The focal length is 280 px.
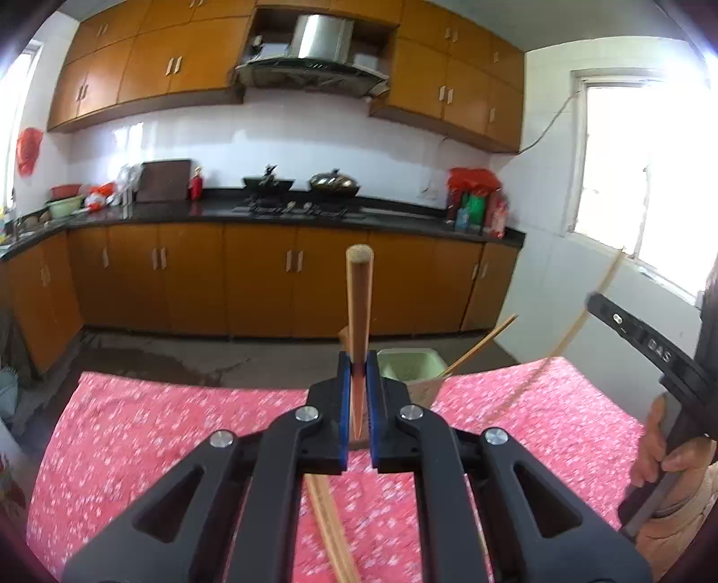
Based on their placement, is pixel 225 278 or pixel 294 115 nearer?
pixel 225 278

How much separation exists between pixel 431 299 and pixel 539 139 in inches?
57.06

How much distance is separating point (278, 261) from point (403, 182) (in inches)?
44.62

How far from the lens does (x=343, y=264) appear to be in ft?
4.810

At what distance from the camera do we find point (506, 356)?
1.793 meters

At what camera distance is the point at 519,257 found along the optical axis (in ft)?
5.744

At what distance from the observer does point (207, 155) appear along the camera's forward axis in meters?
1.489

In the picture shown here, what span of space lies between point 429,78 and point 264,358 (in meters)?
1.959

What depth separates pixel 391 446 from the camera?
64 mm

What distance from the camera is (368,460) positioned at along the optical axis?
1.122 ft

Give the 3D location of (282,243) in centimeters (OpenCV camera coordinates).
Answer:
(-37.3, -24.8, 133.5)

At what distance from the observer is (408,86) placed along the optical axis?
1.295m

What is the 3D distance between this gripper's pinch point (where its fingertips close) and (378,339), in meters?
1.666

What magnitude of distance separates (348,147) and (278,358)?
4.731 feet

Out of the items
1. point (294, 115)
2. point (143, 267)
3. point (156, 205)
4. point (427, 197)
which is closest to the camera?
point (143, 267)

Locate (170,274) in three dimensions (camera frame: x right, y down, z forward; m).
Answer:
(-0.995, -0.099, 1.226)

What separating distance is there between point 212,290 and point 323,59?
1.373 m

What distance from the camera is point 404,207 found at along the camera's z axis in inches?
77.89

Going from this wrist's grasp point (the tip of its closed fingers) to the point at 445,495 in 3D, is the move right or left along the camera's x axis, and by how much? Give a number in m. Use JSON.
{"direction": "right", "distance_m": 0.019}

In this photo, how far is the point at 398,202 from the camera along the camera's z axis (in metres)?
1.955

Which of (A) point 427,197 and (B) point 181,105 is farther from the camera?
(A) point 427,197

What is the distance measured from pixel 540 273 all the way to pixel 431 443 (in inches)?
76.61

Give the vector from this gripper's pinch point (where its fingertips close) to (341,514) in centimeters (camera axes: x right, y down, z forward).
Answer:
(-1.9, 23.6, 12.5)

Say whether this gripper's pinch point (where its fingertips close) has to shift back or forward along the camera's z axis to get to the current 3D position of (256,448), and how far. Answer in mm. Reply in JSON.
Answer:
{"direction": "back", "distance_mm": 67}

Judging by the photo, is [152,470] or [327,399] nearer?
[327,399]

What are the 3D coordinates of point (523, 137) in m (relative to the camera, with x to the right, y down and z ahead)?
(1.264, -1.186, 1.569)

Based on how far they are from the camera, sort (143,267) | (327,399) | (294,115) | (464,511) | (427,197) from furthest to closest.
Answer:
(427,197), (294,115), (143,267), (327,399), (464,511)
